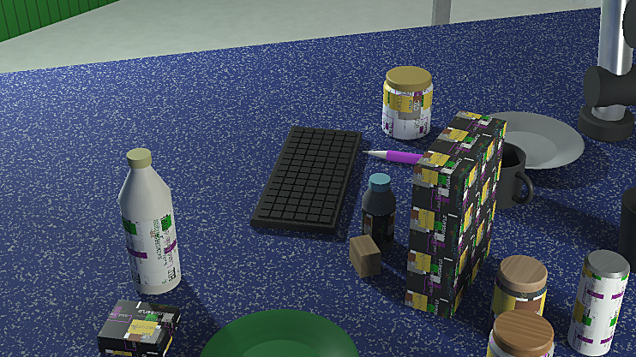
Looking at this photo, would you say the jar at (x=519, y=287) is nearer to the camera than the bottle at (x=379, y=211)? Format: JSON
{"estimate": true}

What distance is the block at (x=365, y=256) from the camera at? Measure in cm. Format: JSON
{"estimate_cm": 113}

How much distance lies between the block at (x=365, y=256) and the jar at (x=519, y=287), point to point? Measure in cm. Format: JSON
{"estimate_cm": 24}

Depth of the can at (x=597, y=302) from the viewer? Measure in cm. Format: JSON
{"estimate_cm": 96}

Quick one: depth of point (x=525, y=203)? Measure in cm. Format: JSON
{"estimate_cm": 126}

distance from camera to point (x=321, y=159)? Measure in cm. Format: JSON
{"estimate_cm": 139}

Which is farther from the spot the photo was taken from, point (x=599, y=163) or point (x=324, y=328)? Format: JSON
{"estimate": "point (x=599, y=163)"}

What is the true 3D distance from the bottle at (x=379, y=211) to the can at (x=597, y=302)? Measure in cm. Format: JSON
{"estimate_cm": 33}

